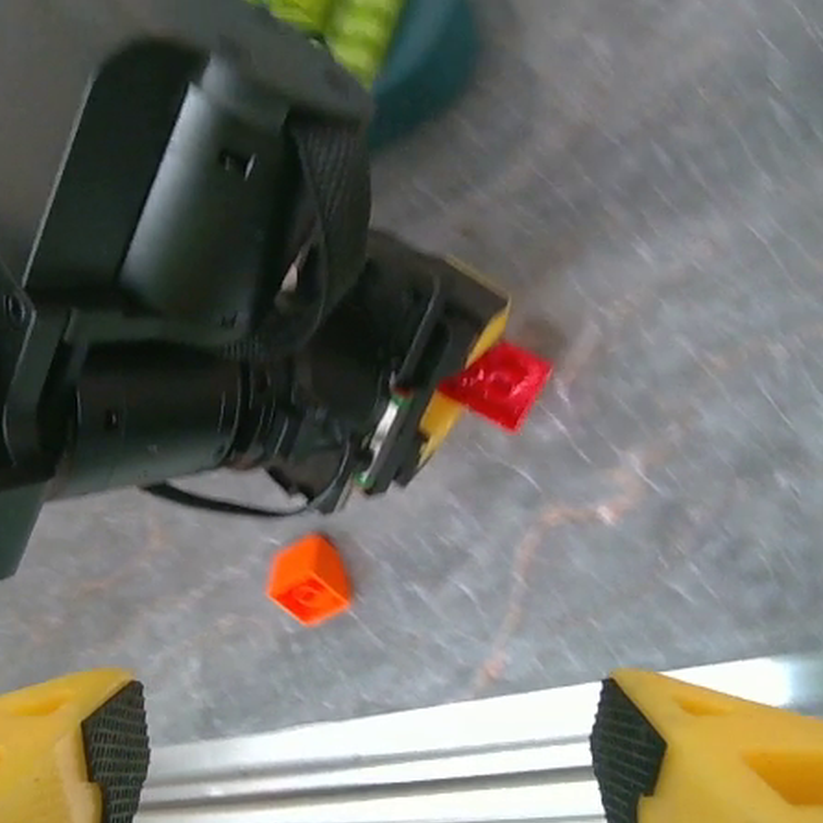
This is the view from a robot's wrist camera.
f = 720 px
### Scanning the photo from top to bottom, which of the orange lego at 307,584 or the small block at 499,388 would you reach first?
the small block

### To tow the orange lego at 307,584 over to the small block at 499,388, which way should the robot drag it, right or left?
right

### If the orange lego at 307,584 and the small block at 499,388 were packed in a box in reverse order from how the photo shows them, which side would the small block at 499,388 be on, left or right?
left

